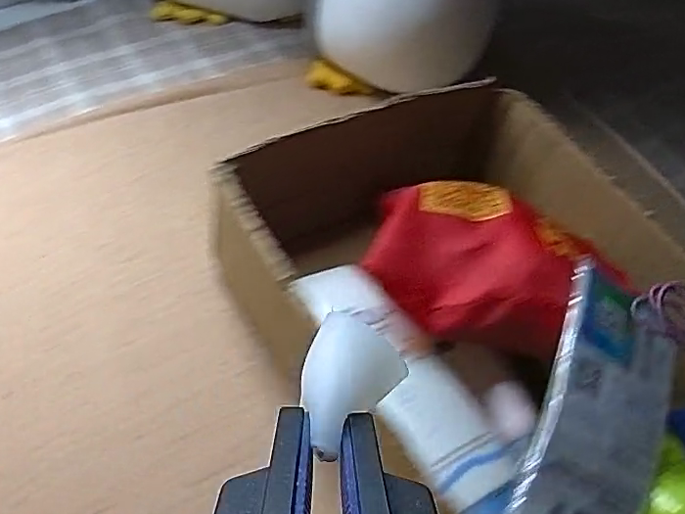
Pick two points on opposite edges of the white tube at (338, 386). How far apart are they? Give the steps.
True size ≈ 1.7 cm
Opposite edges: (306, 359), (368, 412)
Apparent size = √((368 − 306)² + (412 − 359)²) = 82 px
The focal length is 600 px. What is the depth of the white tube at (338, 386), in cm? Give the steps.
Distance = focal length × true size / apparent size = 600 × 1.7 / 82 = 12.4 cm
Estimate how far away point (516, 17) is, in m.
0.512
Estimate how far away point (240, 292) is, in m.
0.257
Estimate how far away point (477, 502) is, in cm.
18.9
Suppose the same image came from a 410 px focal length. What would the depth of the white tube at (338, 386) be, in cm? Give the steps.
Distance = focal length × true size / apparent size = 410 × 1.7 / 82 = 8.5 cm
